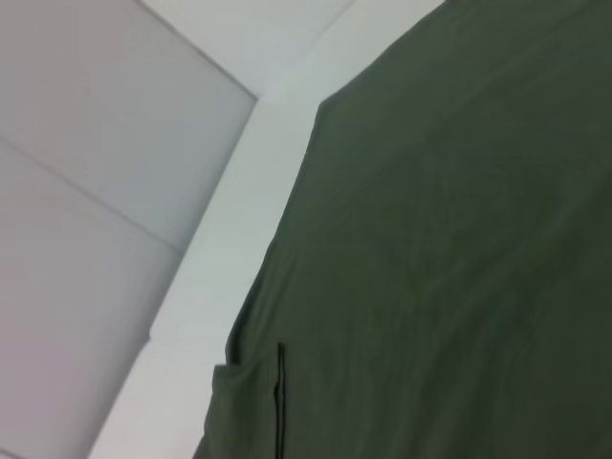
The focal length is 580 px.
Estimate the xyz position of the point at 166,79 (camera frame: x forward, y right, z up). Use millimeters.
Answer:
(1112, -275, 289)

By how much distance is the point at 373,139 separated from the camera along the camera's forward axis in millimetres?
586

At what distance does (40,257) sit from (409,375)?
72.5 cm

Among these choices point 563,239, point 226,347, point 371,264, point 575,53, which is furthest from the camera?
point 226,347

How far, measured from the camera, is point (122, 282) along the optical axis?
3.120ft

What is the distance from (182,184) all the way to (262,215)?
1.184 ft

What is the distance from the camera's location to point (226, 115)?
46.33 inches

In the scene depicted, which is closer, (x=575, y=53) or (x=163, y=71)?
(x=575, y=53)

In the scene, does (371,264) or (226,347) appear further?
(226,347)

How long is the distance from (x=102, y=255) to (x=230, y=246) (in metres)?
0.269

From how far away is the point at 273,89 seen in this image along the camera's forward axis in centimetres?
116.1

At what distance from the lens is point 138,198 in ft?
3.311

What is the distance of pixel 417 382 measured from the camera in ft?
1.068

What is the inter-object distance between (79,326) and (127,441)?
25.2 cm

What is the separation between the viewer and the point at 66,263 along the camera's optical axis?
0.908 metres

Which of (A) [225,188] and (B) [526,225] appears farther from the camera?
(A) [225,188]

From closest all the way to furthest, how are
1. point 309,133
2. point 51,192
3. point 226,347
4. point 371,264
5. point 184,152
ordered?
point 371,264 < point 226,347 < point 309,133 < point 51,192 < point 184,152

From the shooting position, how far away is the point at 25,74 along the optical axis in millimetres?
948

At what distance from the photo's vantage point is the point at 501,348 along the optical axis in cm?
28.9

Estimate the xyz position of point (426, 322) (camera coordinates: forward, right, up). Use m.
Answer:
(0.350, 0.069, -0.055)

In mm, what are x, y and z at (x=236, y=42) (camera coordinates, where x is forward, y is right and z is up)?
(1136, -145, 368)

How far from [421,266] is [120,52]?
0.871 meters
